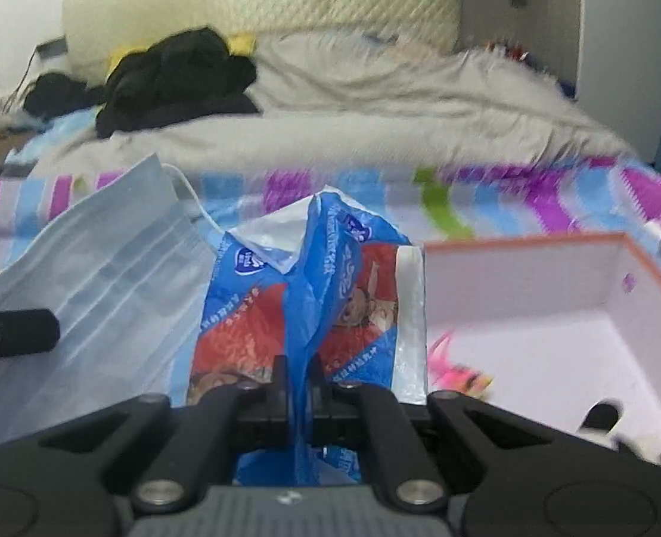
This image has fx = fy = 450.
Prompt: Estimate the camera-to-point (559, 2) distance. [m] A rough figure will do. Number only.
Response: 1.56

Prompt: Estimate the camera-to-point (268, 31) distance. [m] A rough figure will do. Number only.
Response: 1.75

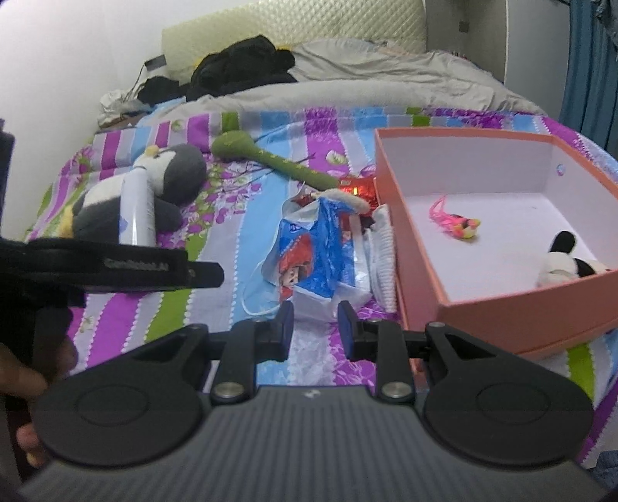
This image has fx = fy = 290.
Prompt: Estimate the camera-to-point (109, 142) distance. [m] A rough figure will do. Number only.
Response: 0.70

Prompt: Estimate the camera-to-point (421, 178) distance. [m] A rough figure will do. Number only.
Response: 0.42

